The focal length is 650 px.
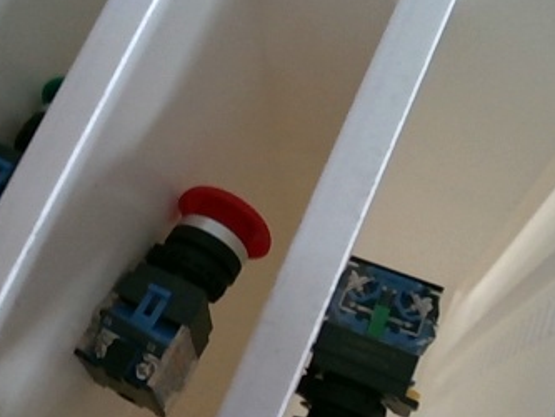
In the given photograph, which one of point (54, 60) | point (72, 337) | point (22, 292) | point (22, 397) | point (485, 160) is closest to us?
point (22, 292)

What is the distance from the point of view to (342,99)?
26.5 cm

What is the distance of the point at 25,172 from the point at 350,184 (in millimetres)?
74

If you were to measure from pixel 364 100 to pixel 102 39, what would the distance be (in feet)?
0.211

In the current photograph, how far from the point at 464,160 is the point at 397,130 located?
5.42 inches

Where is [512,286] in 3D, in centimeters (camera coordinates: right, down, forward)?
(9.4, 3.2, 27.1)

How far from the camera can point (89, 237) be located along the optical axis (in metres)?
0.180

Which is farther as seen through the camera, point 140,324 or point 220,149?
point 220,149

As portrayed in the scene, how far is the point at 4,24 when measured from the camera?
0.213 m

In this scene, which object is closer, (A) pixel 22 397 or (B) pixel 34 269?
(B) pixel 34 269

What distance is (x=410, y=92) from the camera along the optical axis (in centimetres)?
15.3

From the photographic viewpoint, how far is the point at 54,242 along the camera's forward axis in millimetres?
156

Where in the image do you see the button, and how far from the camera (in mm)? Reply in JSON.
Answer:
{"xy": [347, 401], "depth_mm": 213}

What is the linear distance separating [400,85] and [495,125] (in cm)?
11.3

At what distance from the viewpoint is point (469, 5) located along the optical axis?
206mm

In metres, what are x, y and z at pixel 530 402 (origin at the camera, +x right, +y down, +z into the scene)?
(0.070, 0.054, 0.183)

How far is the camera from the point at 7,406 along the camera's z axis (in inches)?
6.50

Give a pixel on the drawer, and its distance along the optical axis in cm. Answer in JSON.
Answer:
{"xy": [354, 132], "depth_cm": 14.9}

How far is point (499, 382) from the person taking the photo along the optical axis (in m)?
0.229
